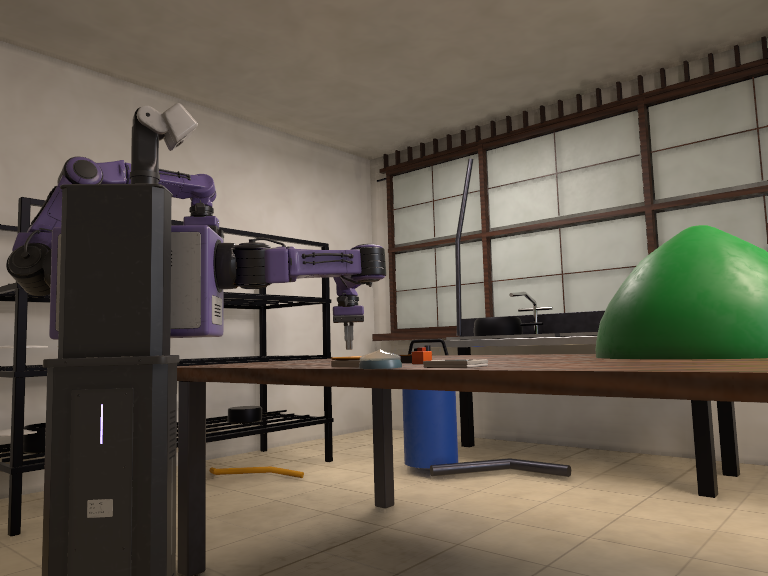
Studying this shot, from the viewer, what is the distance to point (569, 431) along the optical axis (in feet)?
15.21

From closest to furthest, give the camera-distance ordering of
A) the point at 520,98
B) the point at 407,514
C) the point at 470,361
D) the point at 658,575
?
1. the point at 470,361
2. the point at 658,575
3. the point at 407,514
4. the point at 520,98

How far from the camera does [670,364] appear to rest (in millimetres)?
1356

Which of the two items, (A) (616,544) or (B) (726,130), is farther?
(B) (726,130)

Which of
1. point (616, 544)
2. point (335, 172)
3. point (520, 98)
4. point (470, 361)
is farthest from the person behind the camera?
point (335, 172)

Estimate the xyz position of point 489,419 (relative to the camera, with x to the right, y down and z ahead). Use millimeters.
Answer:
(921, 1148, 5114)

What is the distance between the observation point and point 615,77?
4419 millimetres

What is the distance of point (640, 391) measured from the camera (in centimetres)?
110.9

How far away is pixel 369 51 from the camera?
392.3 centimetres

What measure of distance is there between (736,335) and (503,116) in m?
3.91

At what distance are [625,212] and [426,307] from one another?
6.569ft

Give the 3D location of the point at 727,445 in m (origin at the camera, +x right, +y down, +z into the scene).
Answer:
(2.069, 0.949, 3.528)

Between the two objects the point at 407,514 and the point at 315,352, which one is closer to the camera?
the point at 407,514

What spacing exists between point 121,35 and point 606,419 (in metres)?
4.28

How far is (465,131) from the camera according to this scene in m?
5.39

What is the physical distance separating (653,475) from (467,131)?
3.31 meters

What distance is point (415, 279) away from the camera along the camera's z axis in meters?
5.70

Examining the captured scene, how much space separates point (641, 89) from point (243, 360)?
3.46 meters

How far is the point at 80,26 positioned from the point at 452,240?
328.0 cm

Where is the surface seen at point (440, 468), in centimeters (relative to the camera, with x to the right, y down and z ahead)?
(35.2, 112.5, 365.1)

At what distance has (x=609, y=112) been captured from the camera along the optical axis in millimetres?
4494

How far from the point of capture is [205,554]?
223.7 cm

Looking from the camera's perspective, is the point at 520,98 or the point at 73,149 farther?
the point at 520,98
